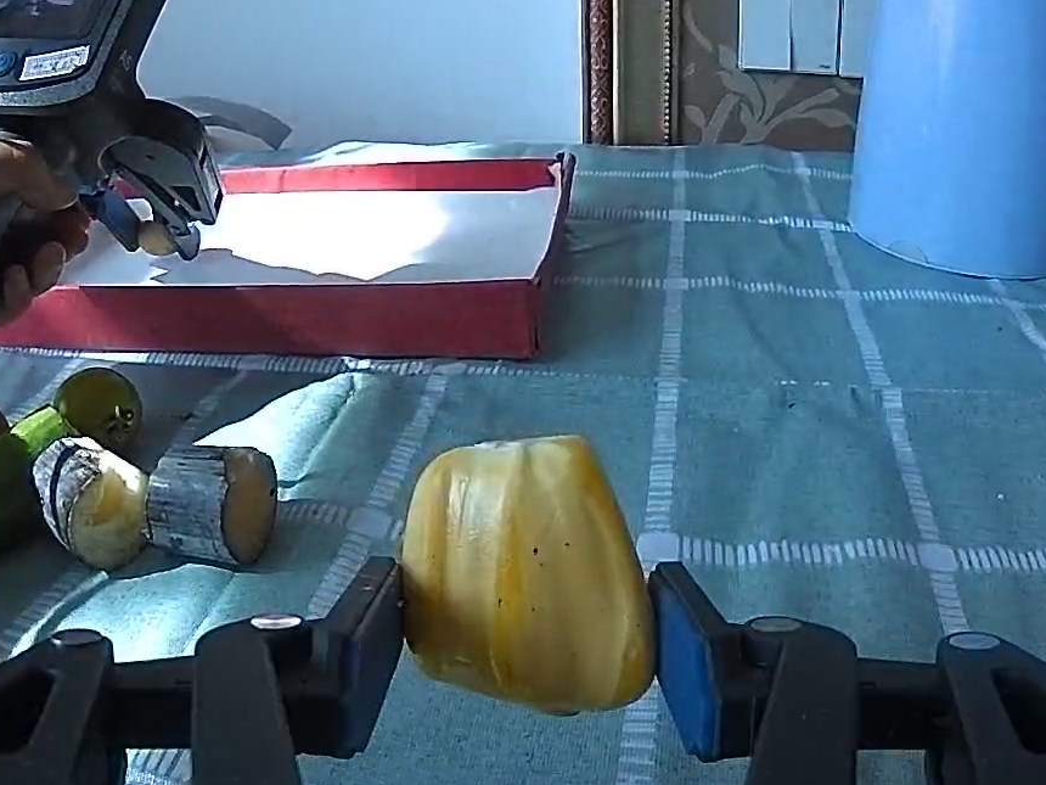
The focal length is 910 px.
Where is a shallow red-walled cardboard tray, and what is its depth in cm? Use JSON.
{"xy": [347, 257], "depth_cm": 48.9}
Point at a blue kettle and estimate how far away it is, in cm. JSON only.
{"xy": [982, 157], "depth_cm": 43.9}
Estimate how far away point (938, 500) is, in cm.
28.2
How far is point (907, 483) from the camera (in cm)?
29.3
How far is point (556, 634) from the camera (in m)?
0.123
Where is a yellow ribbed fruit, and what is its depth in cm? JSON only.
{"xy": [522, 570], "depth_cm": 12.5}
